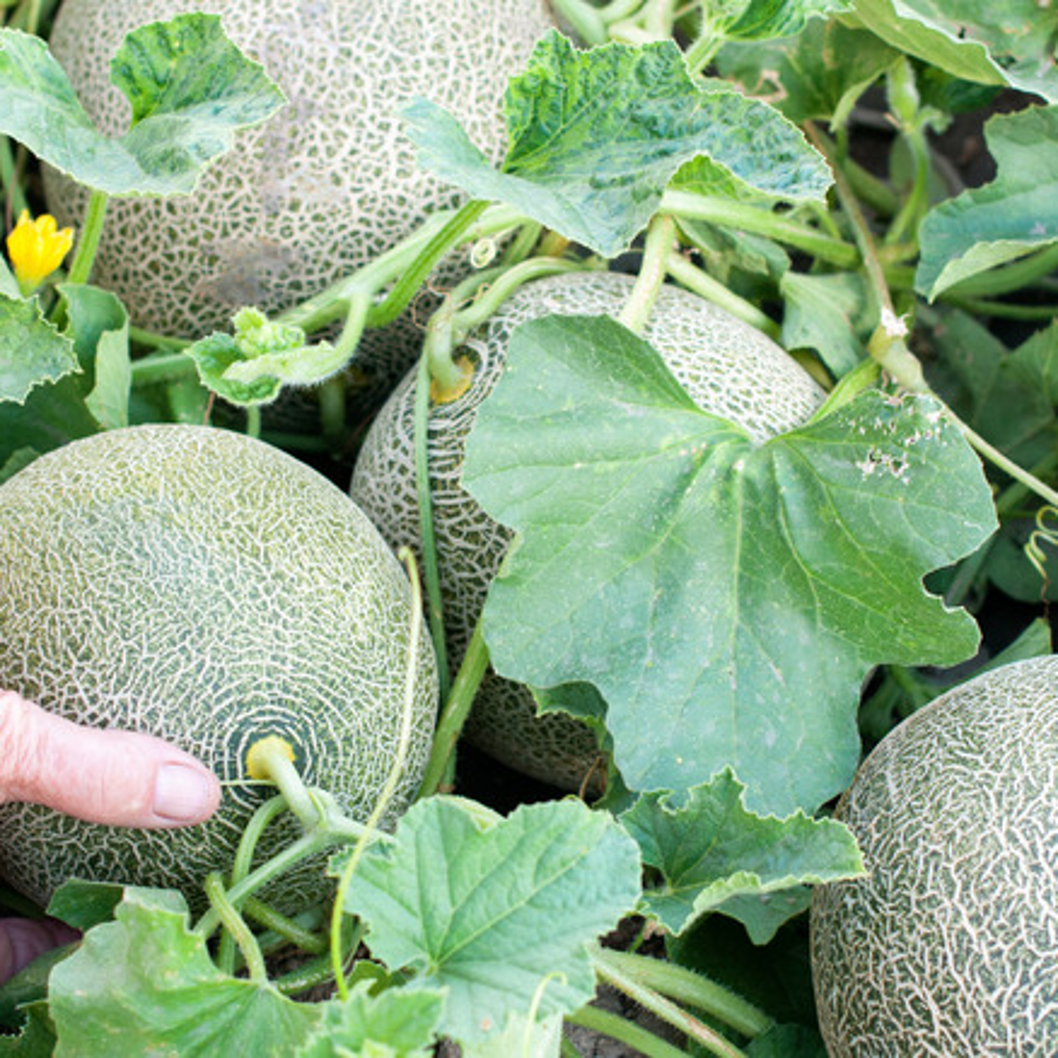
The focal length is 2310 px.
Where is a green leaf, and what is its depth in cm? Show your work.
Location: (713, 559)
Edges: (467, 452), (960, 660)
Size in the image = √((960 - 467)² + (660 - 452)²) = 535 px
Real size ≈ 15.4 cm
Distance = focal length · real size / size in the image = 2310 · 15.4 / 535 = 66.5 cm
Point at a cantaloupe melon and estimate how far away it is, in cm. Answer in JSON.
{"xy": [184, 638], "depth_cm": 64.6}
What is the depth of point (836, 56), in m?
0.801
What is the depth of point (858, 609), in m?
0.667
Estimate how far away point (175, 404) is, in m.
0.759
